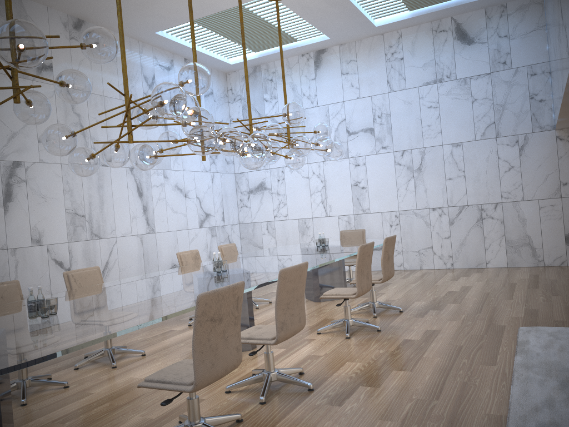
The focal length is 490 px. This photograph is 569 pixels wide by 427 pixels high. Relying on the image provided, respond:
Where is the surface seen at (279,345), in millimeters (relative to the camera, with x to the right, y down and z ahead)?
(-57, 1418, 5293)

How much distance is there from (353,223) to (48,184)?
6153mm

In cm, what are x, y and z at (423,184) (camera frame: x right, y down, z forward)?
(286, -60, 1013)

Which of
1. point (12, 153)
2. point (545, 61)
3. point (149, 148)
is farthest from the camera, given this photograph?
point (545, 61)

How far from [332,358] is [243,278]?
1134mm

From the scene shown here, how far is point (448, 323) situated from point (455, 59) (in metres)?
6.18

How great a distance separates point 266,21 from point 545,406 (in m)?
8.25

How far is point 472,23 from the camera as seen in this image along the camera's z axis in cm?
958

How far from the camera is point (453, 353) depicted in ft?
14.7

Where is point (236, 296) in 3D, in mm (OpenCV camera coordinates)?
(-306, 525, 3135)

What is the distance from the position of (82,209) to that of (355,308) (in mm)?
4736

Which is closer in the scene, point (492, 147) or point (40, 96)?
point (40, 96)

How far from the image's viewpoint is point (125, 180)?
900 centimetres

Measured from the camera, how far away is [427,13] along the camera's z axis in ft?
31.1

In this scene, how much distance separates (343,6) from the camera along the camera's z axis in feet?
28.9

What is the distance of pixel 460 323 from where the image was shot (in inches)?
218

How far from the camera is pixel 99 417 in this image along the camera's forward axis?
12.1 ft

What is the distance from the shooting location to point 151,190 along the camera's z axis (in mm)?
9562

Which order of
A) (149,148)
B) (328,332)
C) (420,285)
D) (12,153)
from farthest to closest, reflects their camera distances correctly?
(420,285) > (12,153) > (328,332) > (149,148)

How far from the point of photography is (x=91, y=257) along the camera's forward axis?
8187mm

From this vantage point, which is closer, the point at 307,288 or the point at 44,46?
the point at 44,46

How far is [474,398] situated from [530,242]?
6.72m

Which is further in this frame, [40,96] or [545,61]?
[545,61]
